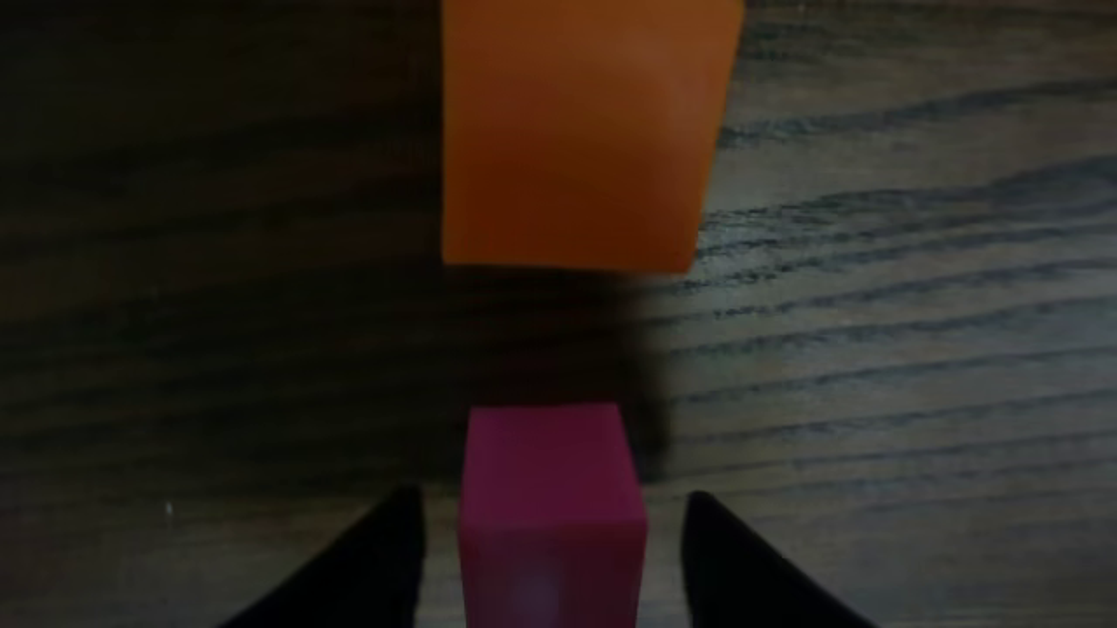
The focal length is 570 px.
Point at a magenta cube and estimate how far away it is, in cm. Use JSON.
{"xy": [550, 522], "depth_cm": 7.4}
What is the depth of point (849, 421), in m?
0.10
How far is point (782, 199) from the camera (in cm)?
8.3
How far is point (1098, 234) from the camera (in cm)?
8.9
